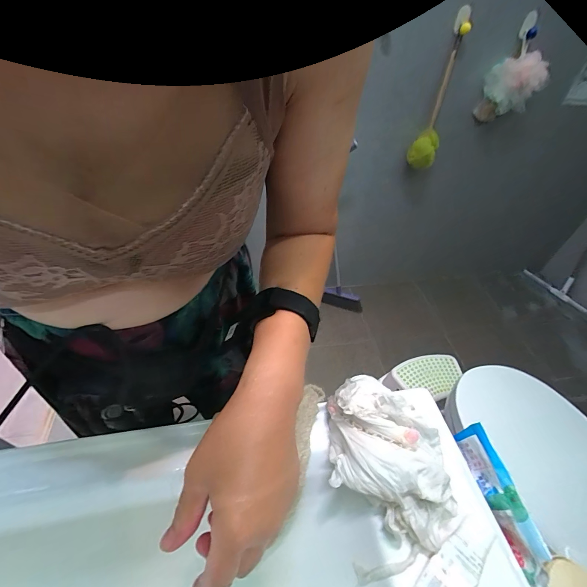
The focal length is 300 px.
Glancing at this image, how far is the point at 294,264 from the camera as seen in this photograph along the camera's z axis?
305mm

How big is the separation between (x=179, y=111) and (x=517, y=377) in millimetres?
1088

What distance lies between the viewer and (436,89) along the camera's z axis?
1.09 m

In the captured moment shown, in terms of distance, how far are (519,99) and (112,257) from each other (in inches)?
56.65

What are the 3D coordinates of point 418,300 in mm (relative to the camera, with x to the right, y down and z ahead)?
(681, 41, 1653)

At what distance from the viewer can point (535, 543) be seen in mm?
301

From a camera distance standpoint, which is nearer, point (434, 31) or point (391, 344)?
point (434, 31)

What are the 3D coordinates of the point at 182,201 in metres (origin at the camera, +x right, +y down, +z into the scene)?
(-0.071, -0.059, 0.196)

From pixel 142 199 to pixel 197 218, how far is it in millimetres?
34

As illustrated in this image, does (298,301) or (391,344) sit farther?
(391,344)

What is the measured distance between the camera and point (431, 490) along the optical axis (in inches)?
11.94

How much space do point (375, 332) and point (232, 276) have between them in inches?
49.66

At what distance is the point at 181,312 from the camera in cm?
34.6

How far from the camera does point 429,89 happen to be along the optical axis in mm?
1100

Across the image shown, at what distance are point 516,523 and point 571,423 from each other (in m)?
0.71

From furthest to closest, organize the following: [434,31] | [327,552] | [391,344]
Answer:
[391,344] → [434,31] → [327,552]

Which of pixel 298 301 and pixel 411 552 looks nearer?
pixel 298 301

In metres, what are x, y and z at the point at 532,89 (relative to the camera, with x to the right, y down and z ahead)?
(0.810, -0.692, 1.032)

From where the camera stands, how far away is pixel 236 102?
17.8 cm

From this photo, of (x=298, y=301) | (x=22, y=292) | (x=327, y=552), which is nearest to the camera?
(x=22, y=292)

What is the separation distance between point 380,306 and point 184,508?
161.2 centimetres

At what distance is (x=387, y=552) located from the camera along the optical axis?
1.016ft

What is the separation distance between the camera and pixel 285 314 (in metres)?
0.27
